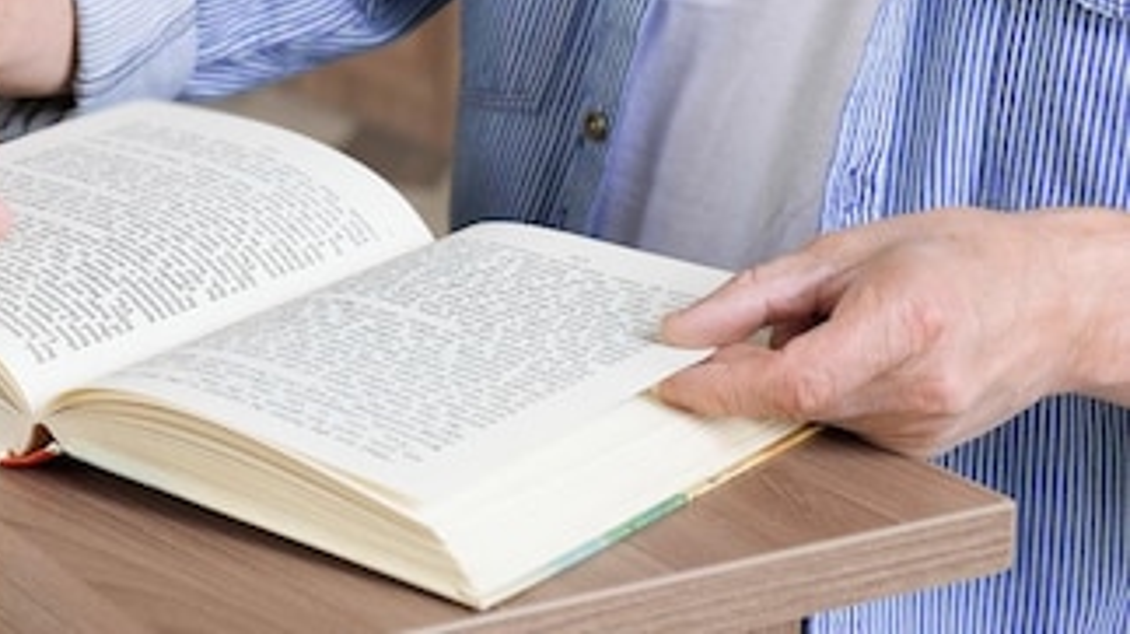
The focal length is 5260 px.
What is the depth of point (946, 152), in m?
1.399
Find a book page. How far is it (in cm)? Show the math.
Pixel: (439, 359)
Endpoints: (68, 443), (718, 281)
Apparent size = sqrt((718 - 68)^2 + (443 - 281)^2) = 670 px
Real size: about 16.0 cm
Depth = focal length * real size / apparent size = 5260 * 16.0 / 670 = 125.6 cm
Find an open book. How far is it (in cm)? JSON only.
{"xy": [257, 345], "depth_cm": 126.0}
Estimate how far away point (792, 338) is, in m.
1.275
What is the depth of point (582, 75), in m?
1.518
